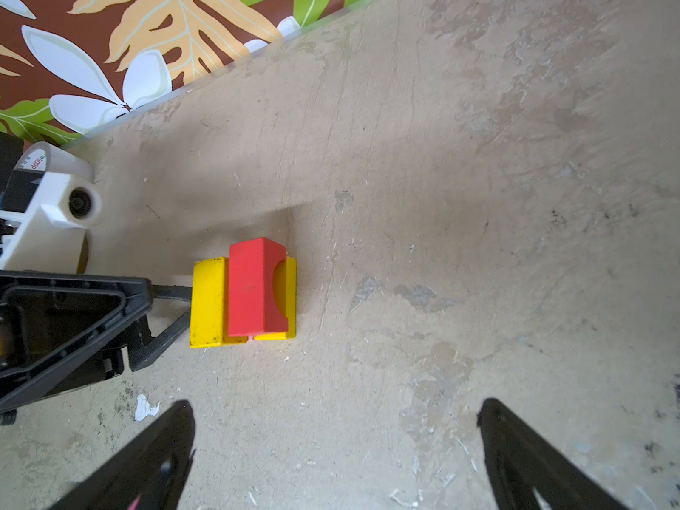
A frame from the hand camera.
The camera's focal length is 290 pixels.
1. distance from camera to pixel column 351, row 329, in cm?
roughly 20.6 centimeters
2. Estimate the camera's range to pixel column 590, row 51. In cm, please.
roughly 19.0 centimeters
3. From where the camera is, is pixel column 381, row 40 the more distant one compared to pixel column 366, row 339? Write 1 for yes and 0 for no.
1
4. From the camera's point of view, how much farther is pixel column 90, row 25 than pixel column 583, row 258, in cm?
roughly 13.8 centimeters
5. Please report the distance between the lens and pixel column 497, row 16. In cm, please.
roughly 21.9 centimeters
6. Quick check: how far is pixel column 351, row 329 from pixel column 497, row 16, in cm?
roughly 24.6 centimeters
7. If I drew a straight line from pixel column 381, row 40 to pixel column 90, row 25, how long would it be, in cm?
roughly 31.5 centimeters
